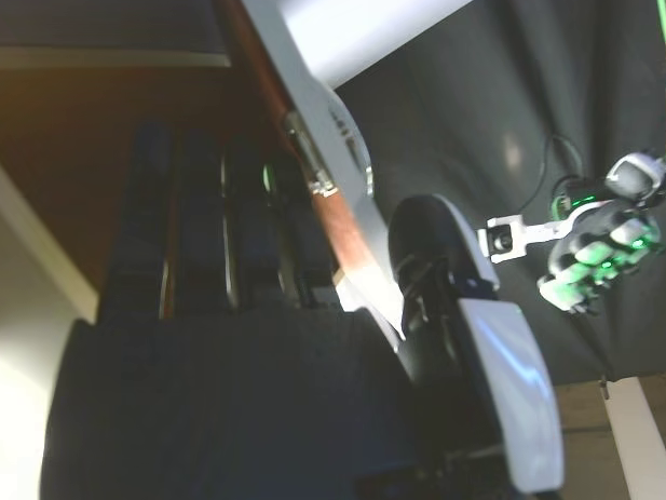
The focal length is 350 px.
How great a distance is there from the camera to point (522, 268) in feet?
2.960

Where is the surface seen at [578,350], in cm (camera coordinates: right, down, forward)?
(71.6, 29.2, 96.8)

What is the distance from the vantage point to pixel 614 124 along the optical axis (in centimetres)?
77.1

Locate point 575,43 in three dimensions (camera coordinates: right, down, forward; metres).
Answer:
(0.520, -0.443, 0.727)

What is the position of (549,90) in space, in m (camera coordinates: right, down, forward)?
(0.490, -0.361, 0.774)

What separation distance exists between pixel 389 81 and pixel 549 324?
2.588ft

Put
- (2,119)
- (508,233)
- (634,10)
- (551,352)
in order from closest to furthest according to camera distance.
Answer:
(2,119), (508,233), (634,10), (551,352)

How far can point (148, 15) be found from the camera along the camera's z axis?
0.220 metres

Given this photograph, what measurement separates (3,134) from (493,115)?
0.892m

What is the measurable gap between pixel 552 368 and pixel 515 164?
626 mm

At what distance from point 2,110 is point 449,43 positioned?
33.07 inches

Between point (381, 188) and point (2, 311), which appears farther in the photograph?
point (381, 188)

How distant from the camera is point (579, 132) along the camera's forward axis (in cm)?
79.5

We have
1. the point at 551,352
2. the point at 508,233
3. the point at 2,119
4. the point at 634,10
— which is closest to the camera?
the point at 2,119

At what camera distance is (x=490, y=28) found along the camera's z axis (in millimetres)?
748

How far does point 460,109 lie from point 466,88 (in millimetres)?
48

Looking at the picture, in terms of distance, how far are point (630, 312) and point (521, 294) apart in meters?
0.305

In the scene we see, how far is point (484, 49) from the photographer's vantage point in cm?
76.8

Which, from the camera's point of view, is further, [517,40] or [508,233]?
[517,40]

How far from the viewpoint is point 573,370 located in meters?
0.995

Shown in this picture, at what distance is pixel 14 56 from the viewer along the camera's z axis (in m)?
0.179

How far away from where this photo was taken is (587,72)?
74.4 centimetres

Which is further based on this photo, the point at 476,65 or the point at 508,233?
the point at 476,65
